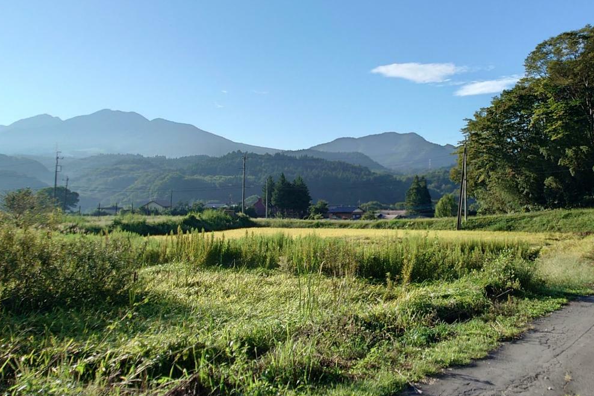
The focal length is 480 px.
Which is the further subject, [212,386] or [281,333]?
[281,333]

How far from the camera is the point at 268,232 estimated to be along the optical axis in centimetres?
2742

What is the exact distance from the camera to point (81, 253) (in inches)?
440

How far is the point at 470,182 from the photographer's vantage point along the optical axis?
45174 mm

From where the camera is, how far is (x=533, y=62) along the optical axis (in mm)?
41438

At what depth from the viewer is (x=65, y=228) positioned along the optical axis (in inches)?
656

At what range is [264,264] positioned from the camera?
50.1 feet

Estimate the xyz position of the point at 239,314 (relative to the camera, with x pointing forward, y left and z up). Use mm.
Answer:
(8280, 759, -1777)

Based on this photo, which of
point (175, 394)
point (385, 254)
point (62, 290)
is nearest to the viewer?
point (175, 394)

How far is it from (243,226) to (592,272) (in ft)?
109

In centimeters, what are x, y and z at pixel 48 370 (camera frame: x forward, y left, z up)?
(601, 242, -173)

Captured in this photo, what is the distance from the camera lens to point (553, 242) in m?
24.7

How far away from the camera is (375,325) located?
7255 mm

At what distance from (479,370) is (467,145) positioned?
134 feet

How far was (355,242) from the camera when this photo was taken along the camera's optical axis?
50.3 ft

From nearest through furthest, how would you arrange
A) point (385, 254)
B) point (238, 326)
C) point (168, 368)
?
point (168, 368)
point (238, 326)
point (385, 254)

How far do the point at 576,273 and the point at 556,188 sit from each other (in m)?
29.6

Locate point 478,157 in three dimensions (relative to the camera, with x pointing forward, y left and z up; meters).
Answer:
(42.83, -17.21, 3.84)

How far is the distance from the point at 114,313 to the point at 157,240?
956cm

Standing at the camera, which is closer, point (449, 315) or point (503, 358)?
point (503, 358)

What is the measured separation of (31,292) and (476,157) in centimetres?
3974

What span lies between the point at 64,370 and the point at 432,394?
3.30 meters
